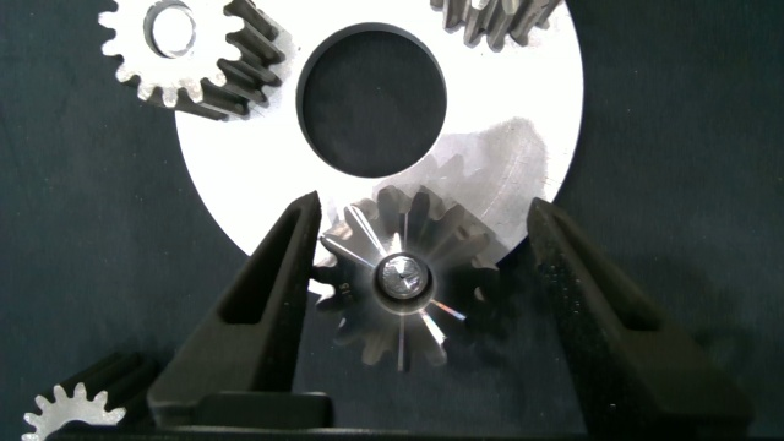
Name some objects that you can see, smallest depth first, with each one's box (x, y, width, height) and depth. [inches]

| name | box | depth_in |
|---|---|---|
| silver metal gear | [314, 186, 183, 184] | 4.3 |
| silver metal gear | [98, 0, 185, 119] | 4.4 |
| silver metal gear | [21, 383, 105, 58] | 5.2 |
| round silver metal plate | [176, 0, 407, 261] | 5.3 |

